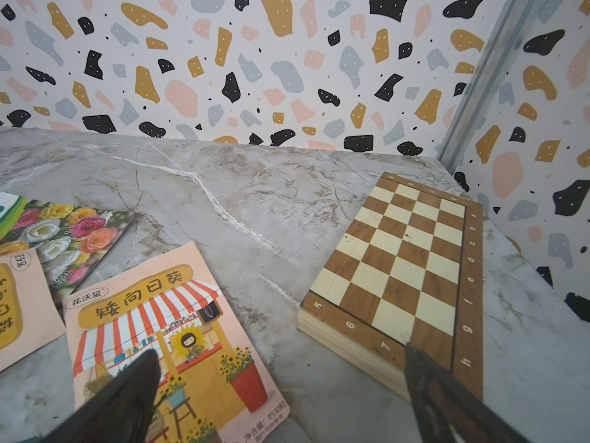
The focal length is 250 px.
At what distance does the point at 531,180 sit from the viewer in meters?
0.345

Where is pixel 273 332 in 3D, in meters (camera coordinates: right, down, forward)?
(-0.018, 0.083, 0.200)

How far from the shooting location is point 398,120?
1.493 ft

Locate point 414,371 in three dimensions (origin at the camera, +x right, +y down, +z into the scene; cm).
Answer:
(4.3, 5.0, 9.2)

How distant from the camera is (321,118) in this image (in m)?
0.451

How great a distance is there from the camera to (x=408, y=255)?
0.238 m

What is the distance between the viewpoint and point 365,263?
0.737ft

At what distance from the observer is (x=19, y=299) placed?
194 millimetres

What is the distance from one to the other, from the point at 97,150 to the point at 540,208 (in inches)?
25.38

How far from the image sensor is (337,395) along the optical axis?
0.172m

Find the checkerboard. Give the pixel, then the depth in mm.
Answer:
[406,261], 232 mm

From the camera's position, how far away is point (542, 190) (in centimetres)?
33.1

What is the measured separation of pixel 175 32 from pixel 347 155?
1.093 ft

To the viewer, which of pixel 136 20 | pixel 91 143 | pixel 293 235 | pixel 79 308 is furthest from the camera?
pixel 91 143

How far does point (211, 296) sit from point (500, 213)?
42.6cm

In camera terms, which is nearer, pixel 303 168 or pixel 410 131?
pixel 303 168

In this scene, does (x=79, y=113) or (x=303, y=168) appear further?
(x=79, y=113)

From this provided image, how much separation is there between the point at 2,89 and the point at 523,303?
81.2 centimetres
